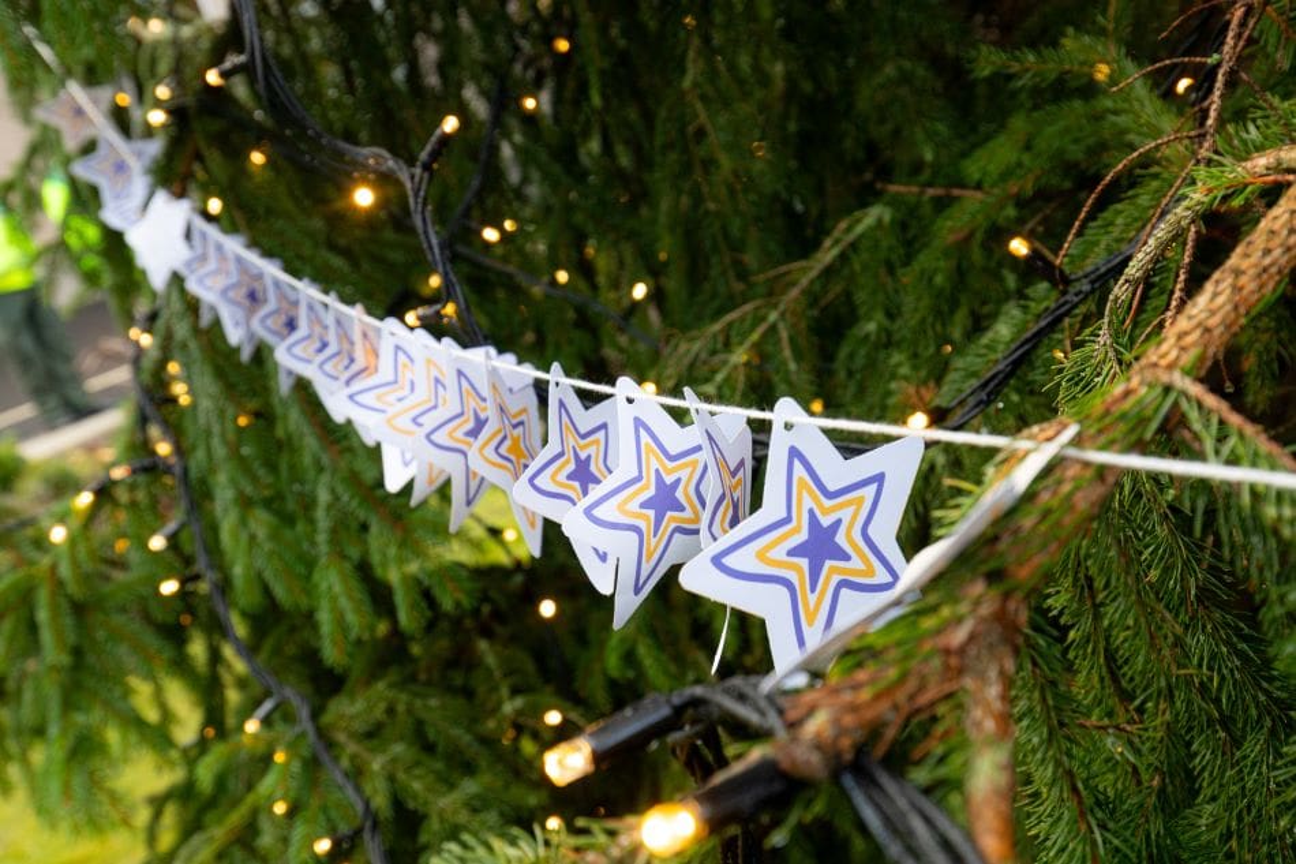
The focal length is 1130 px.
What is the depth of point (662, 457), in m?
0.48
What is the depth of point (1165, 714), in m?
0.43
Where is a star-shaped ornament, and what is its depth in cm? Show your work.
Position in the image: (813, 538)
Opposite edges: (761, 614), (901, 440)
Apparent size = sqrt((901 - 761)**2 + (614 - 440)**2) = 223 px
Physical size ~ 8.3 cm
Distance from the camera = focal length * physical size / apparent size = 1130 * 8.3 / 223 = 42.1 cm
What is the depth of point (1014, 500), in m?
0.32
